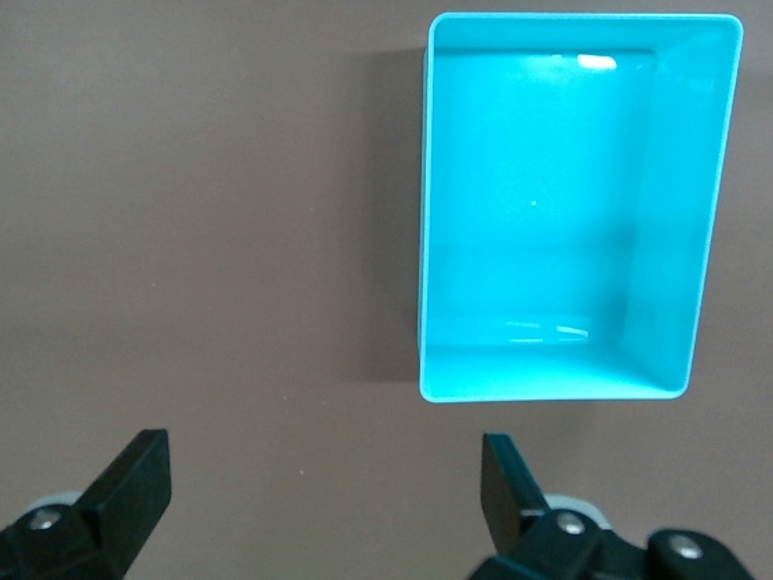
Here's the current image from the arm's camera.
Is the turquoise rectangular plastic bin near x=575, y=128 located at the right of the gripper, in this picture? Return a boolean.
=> True
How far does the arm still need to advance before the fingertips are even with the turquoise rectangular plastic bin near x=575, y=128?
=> 36.7 cm.
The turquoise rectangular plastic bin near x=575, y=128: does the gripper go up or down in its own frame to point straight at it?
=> Up.
